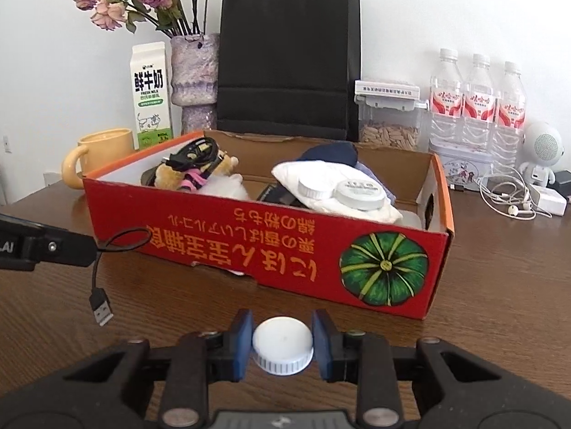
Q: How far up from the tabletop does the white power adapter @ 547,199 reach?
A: 28 millimeters
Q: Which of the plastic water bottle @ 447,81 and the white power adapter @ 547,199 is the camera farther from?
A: The plastic water bottle
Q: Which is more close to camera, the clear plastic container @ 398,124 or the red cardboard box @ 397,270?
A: The red cardboard box
